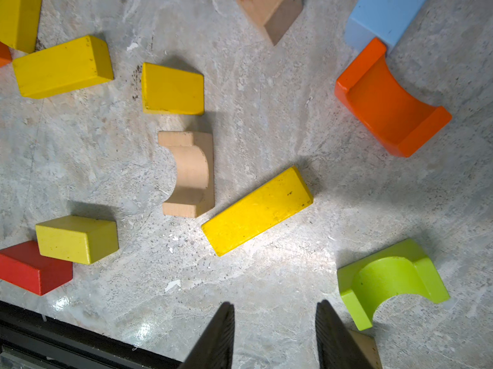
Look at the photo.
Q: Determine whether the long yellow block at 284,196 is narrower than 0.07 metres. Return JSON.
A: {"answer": true}
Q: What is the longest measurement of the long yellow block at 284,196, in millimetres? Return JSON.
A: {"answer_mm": 89}
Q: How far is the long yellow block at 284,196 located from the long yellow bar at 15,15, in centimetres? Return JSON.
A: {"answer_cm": 26.8}
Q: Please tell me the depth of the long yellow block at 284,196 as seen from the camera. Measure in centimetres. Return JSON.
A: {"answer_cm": 16.0}
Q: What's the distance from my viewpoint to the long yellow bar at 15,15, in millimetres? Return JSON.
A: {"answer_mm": 182}
